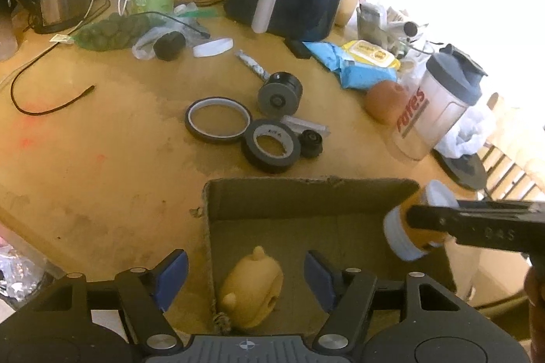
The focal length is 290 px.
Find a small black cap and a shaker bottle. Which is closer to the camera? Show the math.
Small black cap: at (311, 142), depth ≈ 36.6 cm
Shaker bottle: at (440, 101), depth ≈ 31.1 cm
Comparison: 31.1 < 36.6
Closer to the camera: shaker bottle
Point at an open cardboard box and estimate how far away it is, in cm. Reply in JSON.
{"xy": [311, 195], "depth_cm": 28.3}
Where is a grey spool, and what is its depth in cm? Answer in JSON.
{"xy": [280, 94], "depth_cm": 37.5}
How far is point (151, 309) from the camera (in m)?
0.075
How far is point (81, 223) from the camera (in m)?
0.269
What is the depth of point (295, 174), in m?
0.359
